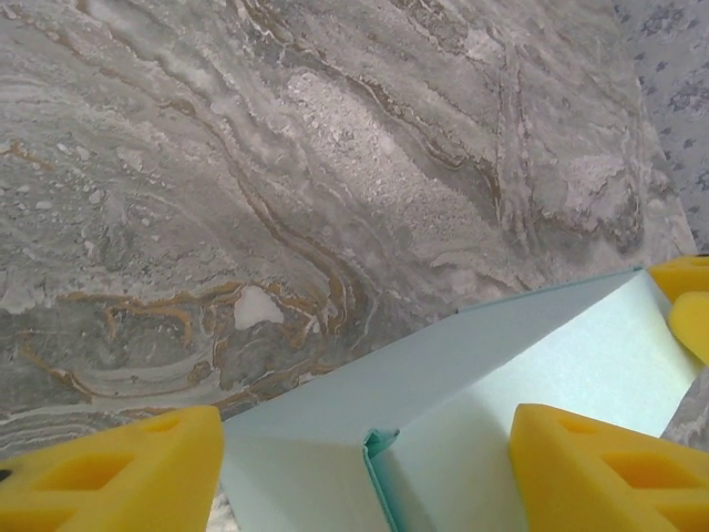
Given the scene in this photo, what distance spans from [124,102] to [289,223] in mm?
82

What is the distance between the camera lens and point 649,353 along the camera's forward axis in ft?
0.475

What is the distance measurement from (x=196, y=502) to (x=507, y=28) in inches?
16.71

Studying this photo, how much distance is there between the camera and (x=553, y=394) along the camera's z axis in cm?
11.0

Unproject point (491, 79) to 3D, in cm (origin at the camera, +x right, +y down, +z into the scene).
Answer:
(10.4, -14.8, 34.1)

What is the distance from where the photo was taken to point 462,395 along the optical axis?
9.4cm

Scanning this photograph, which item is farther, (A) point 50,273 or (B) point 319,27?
(B) point 319,27

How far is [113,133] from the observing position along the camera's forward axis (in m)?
0.165

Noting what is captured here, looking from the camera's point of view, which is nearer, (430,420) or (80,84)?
(430,420)

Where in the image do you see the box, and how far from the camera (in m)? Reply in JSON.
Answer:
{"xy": [476, 371], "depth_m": 0.107}

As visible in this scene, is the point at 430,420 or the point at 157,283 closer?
the point at 430,420

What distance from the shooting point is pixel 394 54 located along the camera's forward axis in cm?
27.8

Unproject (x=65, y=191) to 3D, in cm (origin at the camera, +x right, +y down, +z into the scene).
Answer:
(-10.3, -2.6, 15.1)

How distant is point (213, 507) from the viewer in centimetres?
15.3

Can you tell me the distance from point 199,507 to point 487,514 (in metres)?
0.056

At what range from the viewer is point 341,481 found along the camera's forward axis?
0.088 meters

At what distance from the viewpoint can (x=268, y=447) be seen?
0.372 feet

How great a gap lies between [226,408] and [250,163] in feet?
0.347
